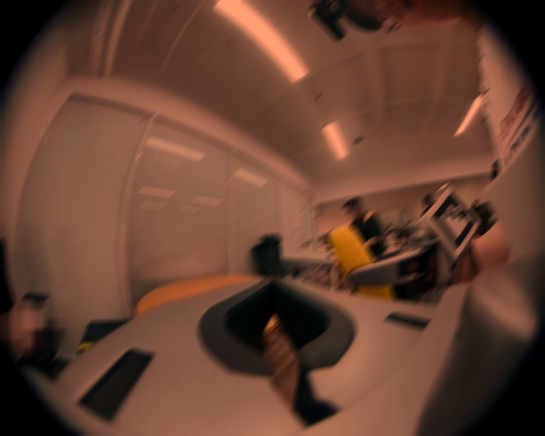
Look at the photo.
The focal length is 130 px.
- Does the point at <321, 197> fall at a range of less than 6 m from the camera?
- Yep.
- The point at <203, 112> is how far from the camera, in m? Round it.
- 1.4 m.
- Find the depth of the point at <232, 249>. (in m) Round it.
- 1.5 m.
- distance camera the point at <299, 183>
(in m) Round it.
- 3.4 m.
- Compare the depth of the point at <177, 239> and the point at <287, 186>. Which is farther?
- The point at <287, 186>.
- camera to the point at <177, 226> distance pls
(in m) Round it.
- 1.1 m.
